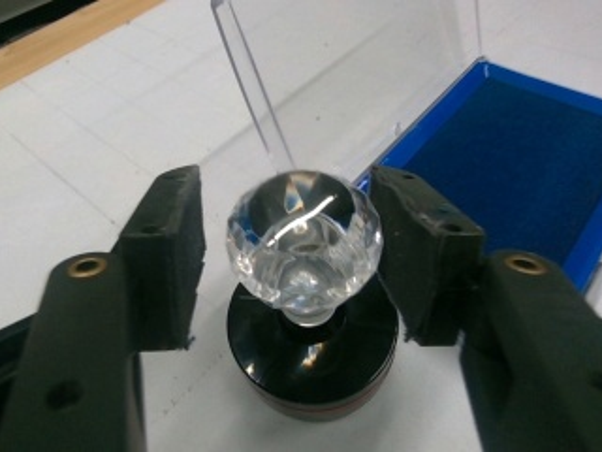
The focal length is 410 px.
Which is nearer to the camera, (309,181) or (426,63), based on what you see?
(309,181)

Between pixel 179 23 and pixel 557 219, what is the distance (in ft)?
0.869

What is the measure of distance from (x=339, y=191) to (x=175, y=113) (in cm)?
16.6

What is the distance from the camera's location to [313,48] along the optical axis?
26.0 cm

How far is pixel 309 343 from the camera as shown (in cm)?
11.9

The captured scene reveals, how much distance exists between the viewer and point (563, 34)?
10.16 inches

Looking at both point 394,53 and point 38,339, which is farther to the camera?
point 394,53

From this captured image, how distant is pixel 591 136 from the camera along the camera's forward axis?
7.20 inches

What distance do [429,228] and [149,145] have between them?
169 millimetres

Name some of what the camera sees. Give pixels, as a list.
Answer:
- clear faceted knob [301, 247]

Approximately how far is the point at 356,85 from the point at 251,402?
0.177 meters

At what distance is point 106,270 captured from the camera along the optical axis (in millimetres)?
73

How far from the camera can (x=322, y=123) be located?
0.216 m

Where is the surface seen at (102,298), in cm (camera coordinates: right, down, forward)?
(-3.4, 1.2, 6.6)

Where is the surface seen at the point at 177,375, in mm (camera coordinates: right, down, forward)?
(-43, 51, 137)

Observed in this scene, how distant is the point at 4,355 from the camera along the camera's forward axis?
6.6cm

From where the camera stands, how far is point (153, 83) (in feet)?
0.797

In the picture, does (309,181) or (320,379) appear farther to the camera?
(320,379)
